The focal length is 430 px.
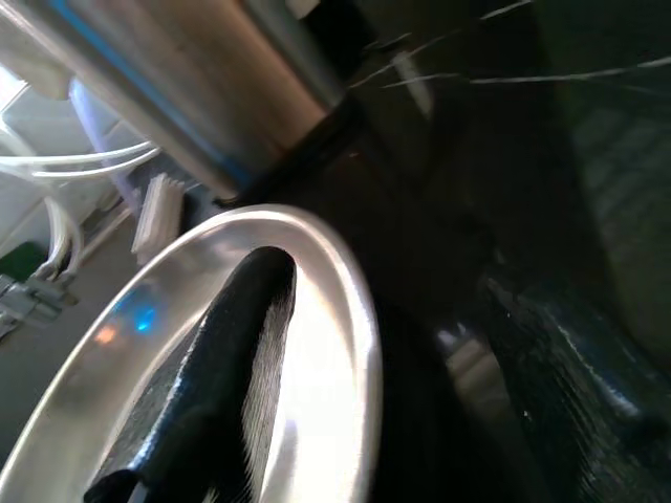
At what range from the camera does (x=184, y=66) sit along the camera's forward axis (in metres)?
0.227

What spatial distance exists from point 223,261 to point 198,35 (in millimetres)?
124

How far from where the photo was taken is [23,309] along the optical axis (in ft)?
1.123

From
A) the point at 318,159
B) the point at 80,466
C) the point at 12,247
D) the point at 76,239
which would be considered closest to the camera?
the point at 80,466

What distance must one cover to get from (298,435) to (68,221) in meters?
0.438

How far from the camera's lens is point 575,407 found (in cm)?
6.1

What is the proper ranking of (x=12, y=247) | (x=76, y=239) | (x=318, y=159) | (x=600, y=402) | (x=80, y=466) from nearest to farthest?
(x=600, y=402) → (x=80, y=466) → (x=318, y=159) → (x=76, y=239) → (x=12, y=247)

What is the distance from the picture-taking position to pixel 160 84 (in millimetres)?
230

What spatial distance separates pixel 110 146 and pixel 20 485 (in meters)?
0.328

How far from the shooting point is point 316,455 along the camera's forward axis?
0.415ft

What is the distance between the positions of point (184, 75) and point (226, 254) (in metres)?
0.111

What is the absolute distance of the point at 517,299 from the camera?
0.073 m

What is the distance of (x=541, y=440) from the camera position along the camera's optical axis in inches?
2.55

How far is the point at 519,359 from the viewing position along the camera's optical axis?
0.071m

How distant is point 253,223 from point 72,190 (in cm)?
37.8

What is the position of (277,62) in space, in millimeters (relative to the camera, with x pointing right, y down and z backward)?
(-31, -103, -234)

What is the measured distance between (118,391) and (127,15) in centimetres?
19.1

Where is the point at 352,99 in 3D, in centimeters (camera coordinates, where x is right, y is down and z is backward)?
(1.3, -9.3, -26.4)

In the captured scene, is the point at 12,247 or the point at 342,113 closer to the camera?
the point at 342,113

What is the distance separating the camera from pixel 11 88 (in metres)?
0.379

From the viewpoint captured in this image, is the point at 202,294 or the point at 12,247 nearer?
the point at 202,294

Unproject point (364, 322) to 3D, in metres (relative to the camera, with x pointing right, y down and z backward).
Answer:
(0.009, 0.021, -0.111)
